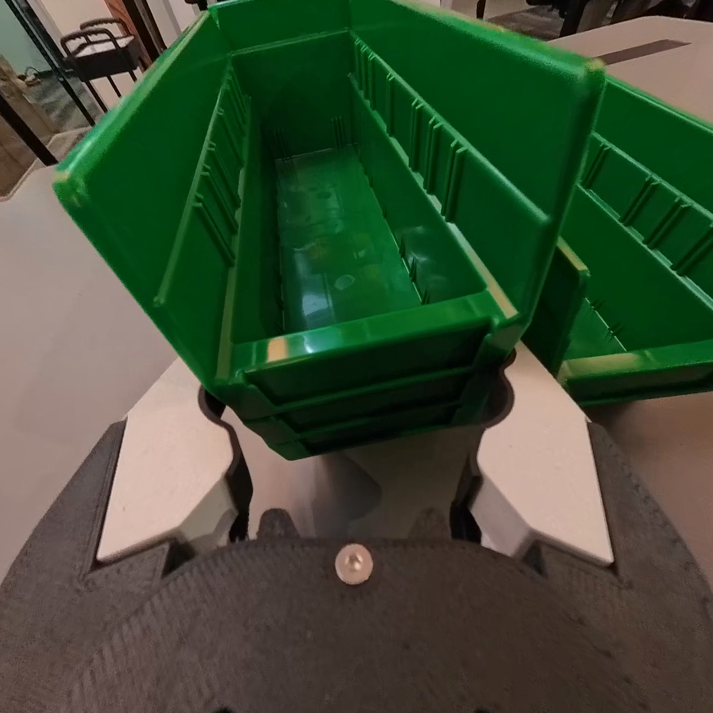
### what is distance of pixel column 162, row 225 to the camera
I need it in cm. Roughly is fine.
About 8 cm.

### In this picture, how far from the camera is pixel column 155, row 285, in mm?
About 72 mm.

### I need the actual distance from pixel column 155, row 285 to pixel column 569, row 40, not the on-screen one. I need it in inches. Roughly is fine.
About 37 in.

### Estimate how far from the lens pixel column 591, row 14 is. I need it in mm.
About 1862 mm.

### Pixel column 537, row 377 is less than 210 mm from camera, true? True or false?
True.

